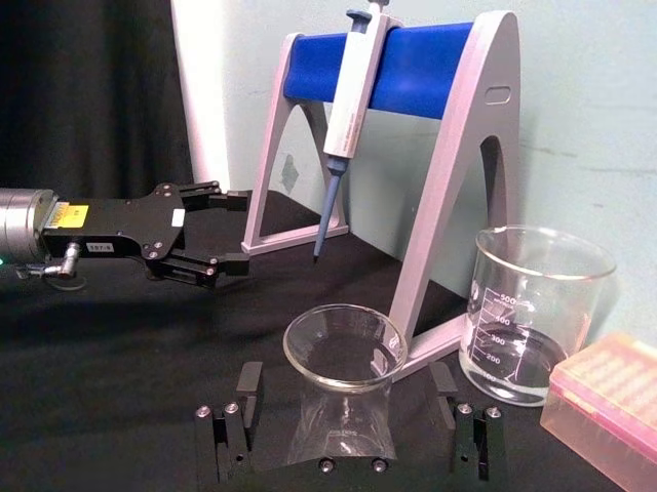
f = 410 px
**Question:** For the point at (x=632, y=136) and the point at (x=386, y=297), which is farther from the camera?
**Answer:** the point at (x=386, y=297)

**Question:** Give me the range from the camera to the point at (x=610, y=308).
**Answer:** approximately 32.6 centimetres

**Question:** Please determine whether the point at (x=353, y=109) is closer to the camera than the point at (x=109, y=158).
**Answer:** yes

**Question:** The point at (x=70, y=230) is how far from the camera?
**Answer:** approximately 29.4 centimetres

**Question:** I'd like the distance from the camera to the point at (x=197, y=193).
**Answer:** approximately 35.0 centimetres

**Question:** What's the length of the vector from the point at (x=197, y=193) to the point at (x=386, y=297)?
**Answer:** approximately 23.2 centimetres

